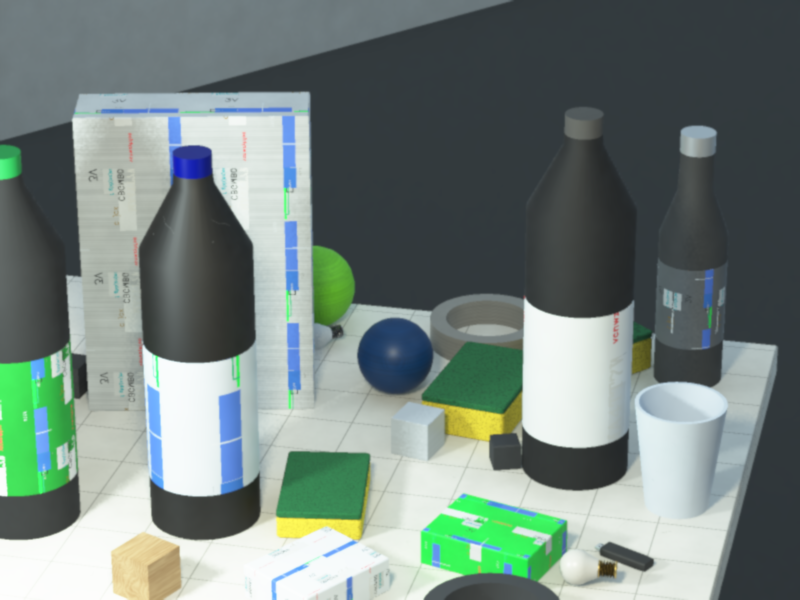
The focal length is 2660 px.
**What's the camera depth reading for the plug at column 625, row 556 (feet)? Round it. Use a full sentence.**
From the lens, the plug at column 625, row 556 is about 7 ft away.

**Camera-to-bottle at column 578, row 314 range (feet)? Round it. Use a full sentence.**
Along the camera's viewing axis, the bottle at column 578, row 314 is 7 ft out.

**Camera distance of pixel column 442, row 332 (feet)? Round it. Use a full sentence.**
The estimated depth of pixel column 442, row 332 from the camera is 8 ft.

